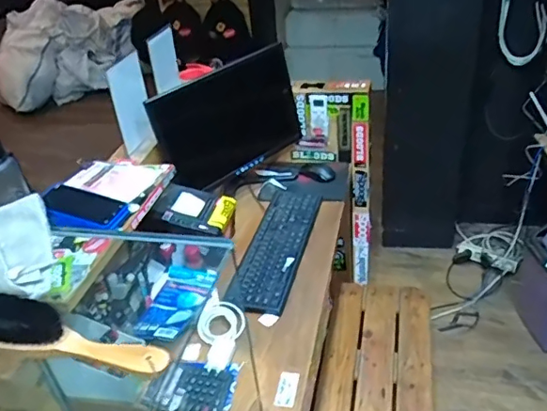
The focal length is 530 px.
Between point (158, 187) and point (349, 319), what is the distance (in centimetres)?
69.6

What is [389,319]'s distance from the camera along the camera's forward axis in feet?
4.797

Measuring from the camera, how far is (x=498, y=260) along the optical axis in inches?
91.72

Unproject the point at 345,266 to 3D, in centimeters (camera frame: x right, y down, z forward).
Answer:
(25.9, 22.0, 187.8)

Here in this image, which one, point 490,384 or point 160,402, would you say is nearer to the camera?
point 160,402

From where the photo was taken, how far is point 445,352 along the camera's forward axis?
2.001 metres

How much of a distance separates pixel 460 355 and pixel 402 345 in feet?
2.427

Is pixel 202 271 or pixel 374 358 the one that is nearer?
pixel 202 271

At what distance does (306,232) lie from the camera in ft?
4.413

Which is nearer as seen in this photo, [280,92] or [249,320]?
[249,320]

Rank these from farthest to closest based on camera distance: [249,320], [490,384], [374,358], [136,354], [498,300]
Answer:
[498,300], [490,384], [374,358], [249,320], [136,354]

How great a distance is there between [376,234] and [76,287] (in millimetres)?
1824

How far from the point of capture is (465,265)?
7.901ft

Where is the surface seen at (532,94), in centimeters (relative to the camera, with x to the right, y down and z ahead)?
(101.7, -43.5, 203.0)

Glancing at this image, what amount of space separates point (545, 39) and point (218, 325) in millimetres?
1773

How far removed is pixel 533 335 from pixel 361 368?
3.372ft

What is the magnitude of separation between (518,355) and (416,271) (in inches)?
22.69

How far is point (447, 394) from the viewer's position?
5.977ft

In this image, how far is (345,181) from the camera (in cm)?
165.3

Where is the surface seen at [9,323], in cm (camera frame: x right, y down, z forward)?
(-25.7, 11.5, 52.2)

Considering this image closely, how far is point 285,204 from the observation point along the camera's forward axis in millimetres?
1458

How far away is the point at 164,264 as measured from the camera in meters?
1.268

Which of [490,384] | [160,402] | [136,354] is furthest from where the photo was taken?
[490,384]
